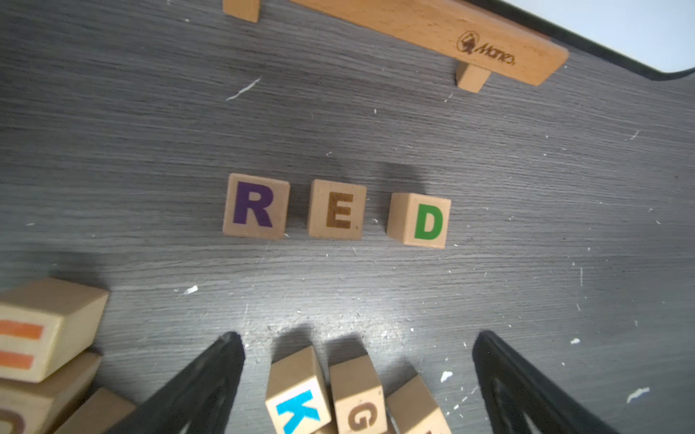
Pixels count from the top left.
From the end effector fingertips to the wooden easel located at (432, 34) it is 142 mm.
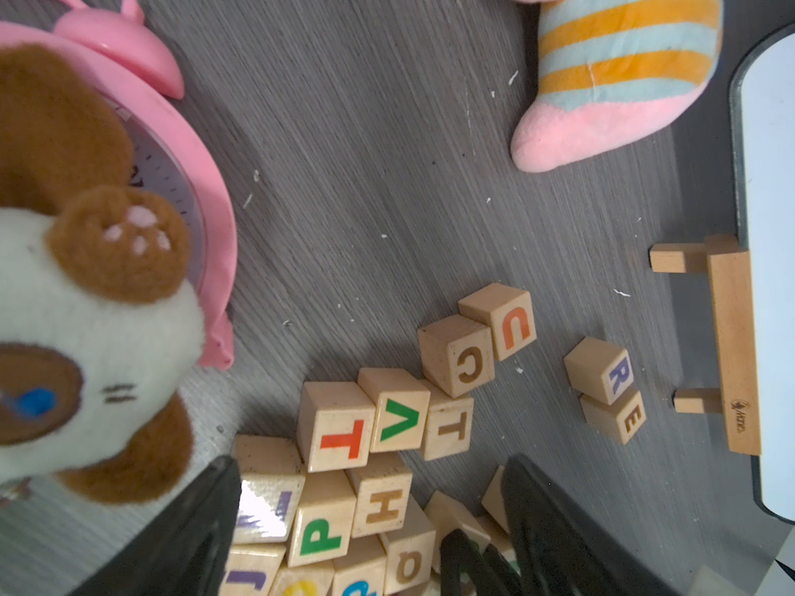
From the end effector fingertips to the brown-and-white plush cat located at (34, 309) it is 86 mm.
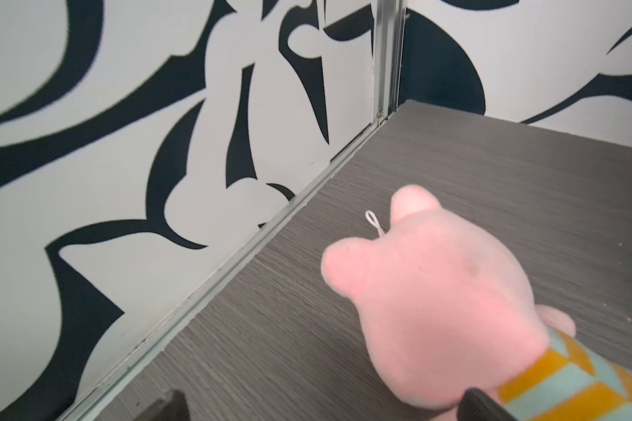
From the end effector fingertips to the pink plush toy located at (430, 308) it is 76 mm.
